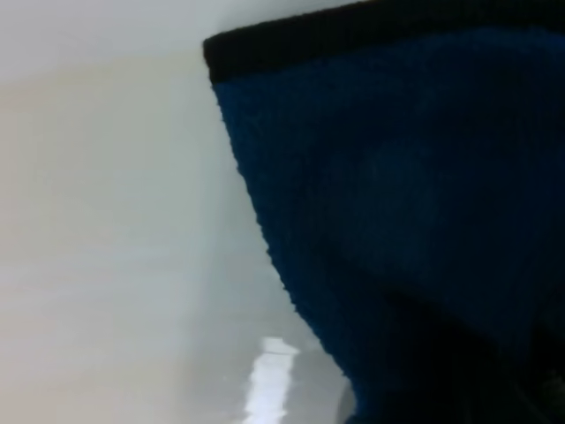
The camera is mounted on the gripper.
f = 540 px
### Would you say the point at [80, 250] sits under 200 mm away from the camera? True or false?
True

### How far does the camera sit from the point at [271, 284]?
Looks like 131 mm.

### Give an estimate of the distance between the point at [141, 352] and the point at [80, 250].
Close to 29 mm.

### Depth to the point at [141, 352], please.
The camera is 134 mm from the point at [141, 352].

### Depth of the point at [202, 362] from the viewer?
134 mm.

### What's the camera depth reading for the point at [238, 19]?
Around 123 mm.

